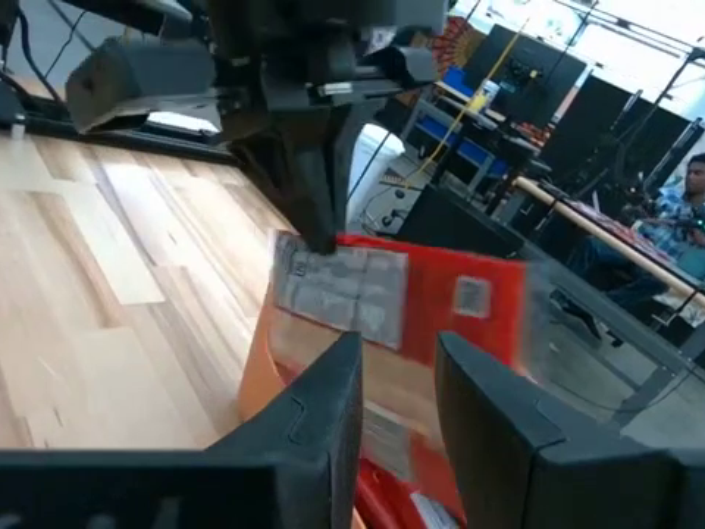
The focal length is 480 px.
(1) Suppose you drive the end effector forward by 4 cm. Would you still come up short of the popcorn bag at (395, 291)?
Solution: Yes.
